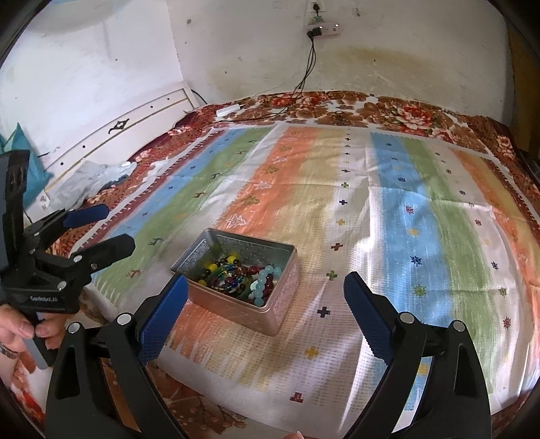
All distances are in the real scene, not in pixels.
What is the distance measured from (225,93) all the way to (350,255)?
1306 mm

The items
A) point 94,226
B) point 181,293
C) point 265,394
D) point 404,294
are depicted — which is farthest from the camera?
point 94,226

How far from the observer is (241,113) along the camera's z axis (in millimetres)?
1012

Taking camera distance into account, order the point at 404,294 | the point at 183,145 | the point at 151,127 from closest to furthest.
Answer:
the point at 404,294
the point at 183,145
the point at 151,127

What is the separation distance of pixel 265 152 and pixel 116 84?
3.336 feet

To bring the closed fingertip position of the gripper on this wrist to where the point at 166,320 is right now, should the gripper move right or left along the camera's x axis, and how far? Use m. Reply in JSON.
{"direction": "left", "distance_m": 0.049}

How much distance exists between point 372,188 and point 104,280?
23.51 inches

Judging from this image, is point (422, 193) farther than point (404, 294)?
Yes

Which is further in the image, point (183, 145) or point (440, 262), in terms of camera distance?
point (183, 145)

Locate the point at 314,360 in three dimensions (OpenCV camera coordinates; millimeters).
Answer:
(48, 151, 184)

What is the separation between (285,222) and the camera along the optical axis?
380 millimetres

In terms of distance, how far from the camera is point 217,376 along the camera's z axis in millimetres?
185

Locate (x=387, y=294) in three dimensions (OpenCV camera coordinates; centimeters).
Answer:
(16.1, 9.9, 23.6)

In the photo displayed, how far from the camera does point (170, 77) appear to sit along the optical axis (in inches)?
41.34

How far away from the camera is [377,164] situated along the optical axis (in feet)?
1.577

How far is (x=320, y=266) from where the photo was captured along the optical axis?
0.292m

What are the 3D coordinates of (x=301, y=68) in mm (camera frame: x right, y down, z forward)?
(171, -821, 886)

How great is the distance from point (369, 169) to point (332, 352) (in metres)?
0.433

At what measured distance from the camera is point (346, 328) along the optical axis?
206 millimetres

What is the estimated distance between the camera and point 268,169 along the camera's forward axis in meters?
0.542

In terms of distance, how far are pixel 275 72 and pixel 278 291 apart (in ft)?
3.874

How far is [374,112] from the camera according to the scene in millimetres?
768

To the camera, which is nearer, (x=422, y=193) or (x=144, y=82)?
(x=422, y=193)

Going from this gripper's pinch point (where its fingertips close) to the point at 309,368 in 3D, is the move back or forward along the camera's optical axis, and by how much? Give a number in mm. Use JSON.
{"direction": "forward", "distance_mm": 49}

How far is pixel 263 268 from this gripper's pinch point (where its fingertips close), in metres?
0.165

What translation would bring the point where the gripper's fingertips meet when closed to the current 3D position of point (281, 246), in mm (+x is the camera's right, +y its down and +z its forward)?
(13, -7, 121)

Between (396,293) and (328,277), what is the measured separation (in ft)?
0.337
